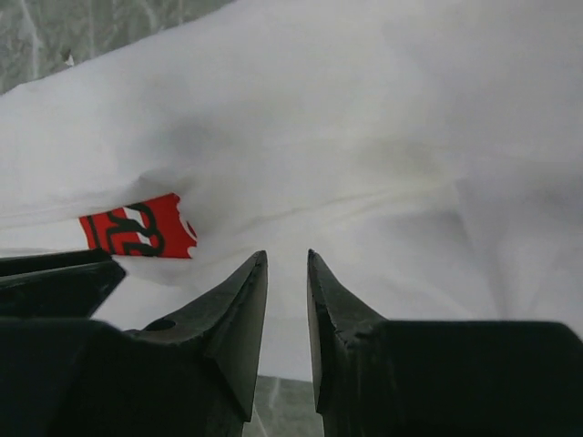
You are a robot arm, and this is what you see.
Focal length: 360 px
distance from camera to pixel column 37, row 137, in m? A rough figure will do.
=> 0.32m.
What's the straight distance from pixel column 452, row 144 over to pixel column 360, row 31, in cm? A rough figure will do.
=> ~8cm
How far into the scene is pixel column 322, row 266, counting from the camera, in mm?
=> Roughly 126mm.
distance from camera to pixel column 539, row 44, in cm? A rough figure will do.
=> 16cm.
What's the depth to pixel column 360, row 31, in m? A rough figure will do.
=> 0.19m.
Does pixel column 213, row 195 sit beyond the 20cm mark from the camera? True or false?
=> True
